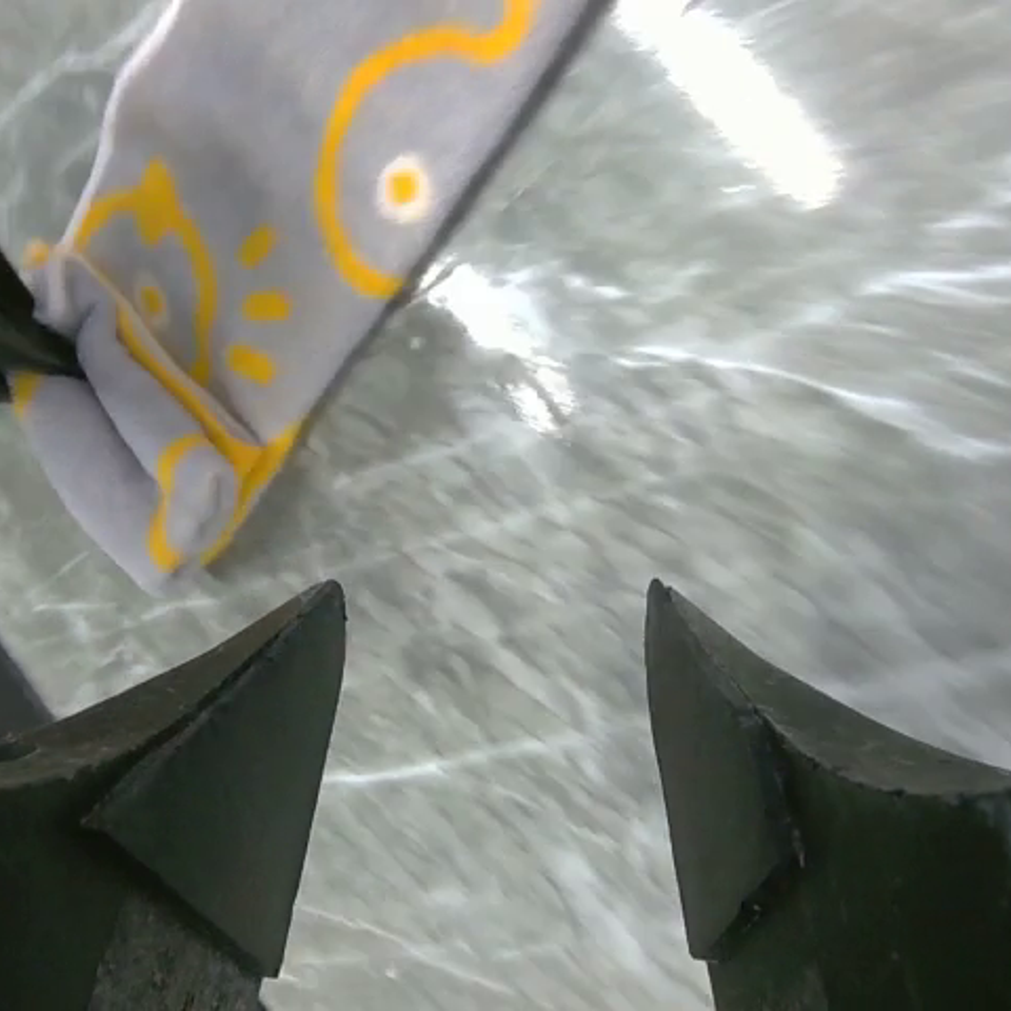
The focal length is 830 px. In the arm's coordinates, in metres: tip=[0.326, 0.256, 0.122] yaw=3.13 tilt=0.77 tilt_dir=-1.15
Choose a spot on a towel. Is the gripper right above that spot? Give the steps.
Towel: pixel (295, 148)
Where the gripper would land: (646, 496)
Error right in the picture ≈ -0.113 m
Error up in the picture ≈ 0.107 m
Picture right, in the arm's axes = (cos(yaw), sin(yaw)) = (cos(3.13), sin(3.13)) = (-1.000, 0.012)
Picture up, in the arm's axes = (-sin(yaw), cos(yaw)) = (-0.012, -1.000)
Move = error right * picture right + error up * picture up = -0.113 * (-1.000, 0.012) + 0.107 * (-0.012, -1.000) = (0.112, -0.108) m
New position = tip + move = (0.326, 0.256) + (0.112, -0.108) = (0.438, 0.148) m
Length of the move = sqrt(0.112^2 + (-0.108)^2) = 0.156 m
Lined up (within 0.02 m)? 0.156 >= 0.02, so no
